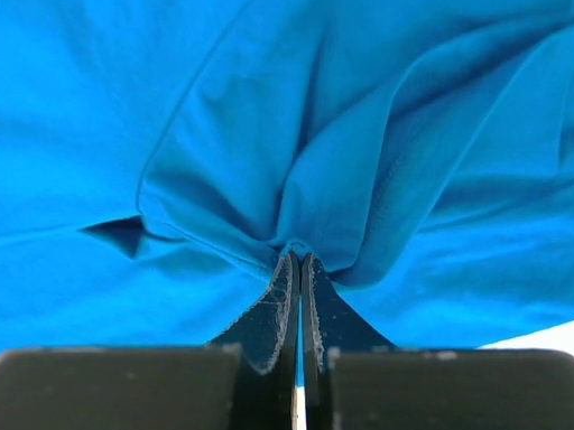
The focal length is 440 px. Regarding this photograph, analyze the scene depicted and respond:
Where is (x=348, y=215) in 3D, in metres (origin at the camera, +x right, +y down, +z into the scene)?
(0.023, 0.000, 0.166)

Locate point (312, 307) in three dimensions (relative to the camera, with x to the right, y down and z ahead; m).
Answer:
(0.006, 0.021, 0.099)

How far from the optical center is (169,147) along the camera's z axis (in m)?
0.175

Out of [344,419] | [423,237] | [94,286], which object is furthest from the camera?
[94,286]

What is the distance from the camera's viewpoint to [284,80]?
0.164 metres

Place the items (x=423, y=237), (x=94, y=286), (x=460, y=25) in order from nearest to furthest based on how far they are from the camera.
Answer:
1. (x=460, y=25)
2. (x=423, y=237)
3. (x=94, y=286)

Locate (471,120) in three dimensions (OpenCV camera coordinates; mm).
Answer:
(67, -34, 154)

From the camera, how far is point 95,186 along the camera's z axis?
185 millimetres

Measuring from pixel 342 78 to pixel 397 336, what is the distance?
119mm

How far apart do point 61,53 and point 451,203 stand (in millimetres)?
161

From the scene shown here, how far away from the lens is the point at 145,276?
0.203 meters

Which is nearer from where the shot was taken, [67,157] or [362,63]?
[362,63]

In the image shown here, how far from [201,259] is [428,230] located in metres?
0.099

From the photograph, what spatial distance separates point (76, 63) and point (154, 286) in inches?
3.91

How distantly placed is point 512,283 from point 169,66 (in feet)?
0.552

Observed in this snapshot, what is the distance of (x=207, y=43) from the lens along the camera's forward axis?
163 millimetres

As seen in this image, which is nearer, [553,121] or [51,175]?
[553,121]

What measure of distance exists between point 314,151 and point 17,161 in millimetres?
123

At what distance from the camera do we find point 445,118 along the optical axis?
0.157 metres

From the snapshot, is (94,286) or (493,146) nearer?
(493,146)

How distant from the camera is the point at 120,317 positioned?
21.7 cm

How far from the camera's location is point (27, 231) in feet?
0.654

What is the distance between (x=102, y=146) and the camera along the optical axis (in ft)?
0.589
